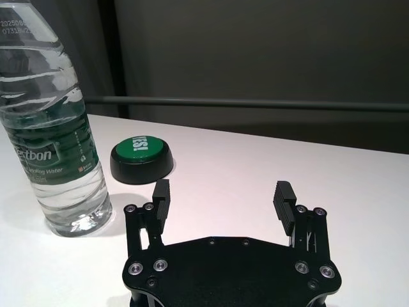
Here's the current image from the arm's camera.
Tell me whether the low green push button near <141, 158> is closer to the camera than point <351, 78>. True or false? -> true
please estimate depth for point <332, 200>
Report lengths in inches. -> ~11.9 in
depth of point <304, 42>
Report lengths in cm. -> ~79.7 cm
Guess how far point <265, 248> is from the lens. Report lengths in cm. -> ~10.9 cm
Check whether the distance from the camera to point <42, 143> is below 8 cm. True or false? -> false
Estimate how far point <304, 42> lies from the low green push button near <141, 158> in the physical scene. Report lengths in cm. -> ~71.8 cm
